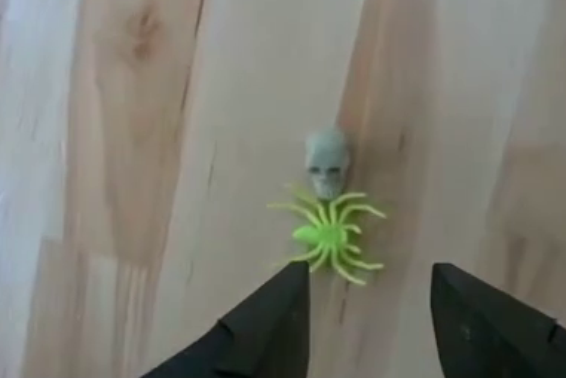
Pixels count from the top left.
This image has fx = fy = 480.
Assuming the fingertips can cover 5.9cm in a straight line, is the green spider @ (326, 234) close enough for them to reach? Yes
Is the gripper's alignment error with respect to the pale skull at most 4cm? Yes
